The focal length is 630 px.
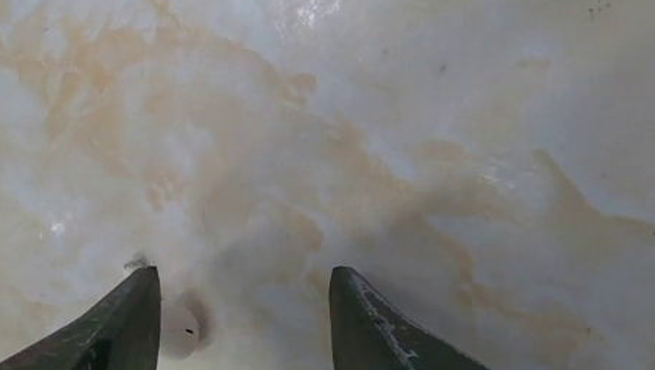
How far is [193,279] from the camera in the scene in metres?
0.169

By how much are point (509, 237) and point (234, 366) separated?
78 mm

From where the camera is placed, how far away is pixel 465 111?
142 millimetres

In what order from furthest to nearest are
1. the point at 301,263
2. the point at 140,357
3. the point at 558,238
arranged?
the point at 301,263 → the point at 558,238 → the point at 140,357

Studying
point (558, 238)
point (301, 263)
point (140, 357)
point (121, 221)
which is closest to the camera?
point (140, 357)

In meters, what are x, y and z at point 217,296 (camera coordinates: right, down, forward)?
(-0.030, 0.030, 0.166)

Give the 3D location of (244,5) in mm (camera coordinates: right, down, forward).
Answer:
(-22, -46, 161)

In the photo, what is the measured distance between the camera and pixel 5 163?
19.4 centimetres

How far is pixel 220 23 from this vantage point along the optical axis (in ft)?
0.537

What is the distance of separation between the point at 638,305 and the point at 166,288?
115 mm

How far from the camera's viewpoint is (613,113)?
0.432ft

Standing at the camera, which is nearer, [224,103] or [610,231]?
[610,231]

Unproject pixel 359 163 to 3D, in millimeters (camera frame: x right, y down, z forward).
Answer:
(7, -5, 151)

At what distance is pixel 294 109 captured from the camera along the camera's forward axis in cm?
15.7

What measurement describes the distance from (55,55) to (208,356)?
0.101 meters

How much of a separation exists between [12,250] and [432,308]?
0.443 feet

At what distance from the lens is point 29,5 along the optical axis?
0.188 meters

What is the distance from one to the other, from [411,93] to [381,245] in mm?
36

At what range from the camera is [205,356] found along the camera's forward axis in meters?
0.168

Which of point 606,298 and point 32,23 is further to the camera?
point 32,23

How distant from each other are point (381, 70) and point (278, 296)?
0.062 metres

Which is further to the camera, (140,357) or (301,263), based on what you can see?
(301,263)

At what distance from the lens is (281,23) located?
0.157 meters
